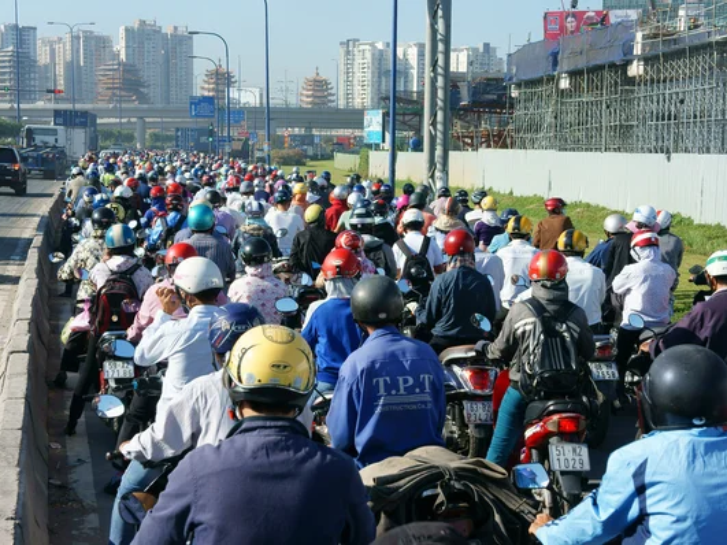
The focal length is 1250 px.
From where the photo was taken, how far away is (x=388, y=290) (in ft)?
21.4

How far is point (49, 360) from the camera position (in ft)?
45.8

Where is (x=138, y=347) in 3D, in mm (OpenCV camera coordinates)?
(-1281, 426, 7111)

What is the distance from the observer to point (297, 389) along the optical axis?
412 cm

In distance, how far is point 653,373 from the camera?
423 cm

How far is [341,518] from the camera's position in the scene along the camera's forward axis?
3904 mm

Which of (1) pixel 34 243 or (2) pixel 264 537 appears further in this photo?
(1) pixel 34 243

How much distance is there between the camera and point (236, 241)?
603 inches

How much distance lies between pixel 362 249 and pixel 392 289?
499 centimetres

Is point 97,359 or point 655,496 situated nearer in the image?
point 655,496

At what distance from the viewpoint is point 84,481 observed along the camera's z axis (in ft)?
29.9

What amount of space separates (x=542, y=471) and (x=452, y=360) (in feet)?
12.3

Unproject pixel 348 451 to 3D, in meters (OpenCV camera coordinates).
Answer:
(-0.07, 0.86, 6.04)

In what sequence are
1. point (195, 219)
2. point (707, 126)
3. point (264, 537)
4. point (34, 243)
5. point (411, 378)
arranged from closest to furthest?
point (264, 537), point (411, 378), point (195, 219), point (34, 243), point (707, 126)

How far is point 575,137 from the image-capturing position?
53.1m

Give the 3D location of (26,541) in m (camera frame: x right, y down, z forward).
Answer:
(-1.79, 1.43, 6.62)

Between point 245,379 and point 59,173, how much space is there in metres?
67.1

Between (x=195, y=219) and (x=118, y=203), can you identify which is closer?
(x=195, y=219)

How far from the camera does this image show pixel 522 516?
5.13 m

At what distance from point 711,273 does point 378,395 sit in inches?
141

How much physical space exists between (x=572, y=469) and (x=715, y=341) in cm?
206

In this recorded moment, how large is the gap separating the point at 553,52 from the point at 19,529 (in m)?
49.8

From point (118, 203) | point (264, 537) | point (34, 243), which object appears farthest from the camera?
point (34, 243)
